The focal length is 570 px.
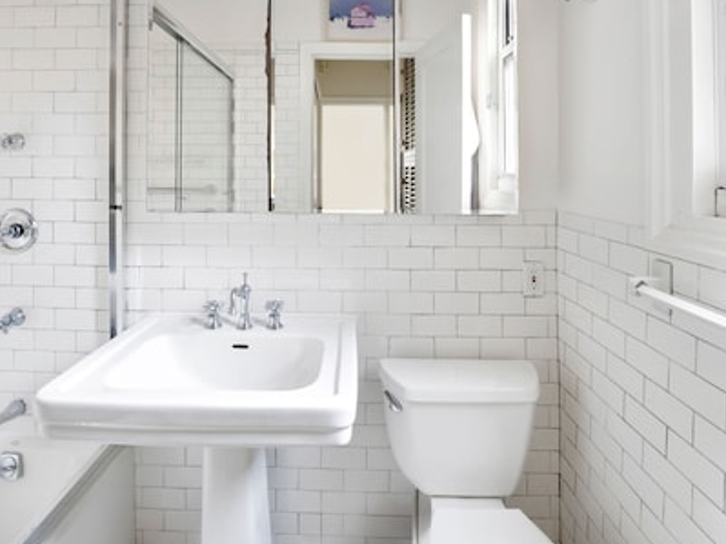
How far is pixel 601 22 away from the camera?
4.74 ft

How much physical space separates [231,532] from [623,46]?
1.53 meters

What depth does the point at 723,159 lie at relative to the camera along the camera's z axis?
3.59ft

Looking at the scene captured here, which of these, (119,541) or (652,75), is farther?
(119,541)

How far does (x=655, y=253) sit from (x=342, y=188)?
904 mm

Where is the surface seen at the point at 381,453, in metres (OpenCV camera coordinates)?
(0.06, 0.59, 1.92)

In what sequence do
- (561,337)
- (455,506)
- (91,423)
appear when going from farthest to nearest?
(561,337), (455,506), (91,423)

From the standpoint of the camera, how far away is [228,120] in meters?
1.77

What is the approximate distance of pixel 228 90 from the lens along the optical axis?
176 cm

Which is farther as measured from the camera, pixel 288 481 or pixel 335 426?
pixel 288 481

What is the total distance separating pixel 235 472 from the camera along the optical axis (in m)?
1.49

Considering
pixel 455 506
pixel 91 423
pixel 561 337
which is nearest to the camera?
pixel 91 423

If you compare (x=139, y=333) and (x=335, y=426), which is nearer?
(x=335, y=426)

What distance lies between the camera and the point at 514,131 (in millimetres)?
1775

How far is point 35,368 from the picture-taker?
1883 mm

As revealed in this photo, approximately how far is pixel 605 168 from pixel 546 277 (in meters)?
0.47

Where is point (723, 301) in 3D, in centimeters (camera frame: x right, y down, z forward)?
(62, 5, 101)

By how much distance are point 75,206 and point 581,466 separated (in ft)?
5.76

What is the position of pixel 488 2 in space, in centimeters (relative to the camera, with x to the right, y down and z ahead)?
(38, -82, 173)

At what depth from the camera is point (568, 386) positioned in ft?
5.92

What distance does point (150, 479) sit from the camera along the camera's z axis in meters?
1.94

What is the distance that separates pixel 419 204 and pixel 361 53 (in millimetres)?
499

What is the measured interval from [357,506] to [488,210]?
41.6 inches
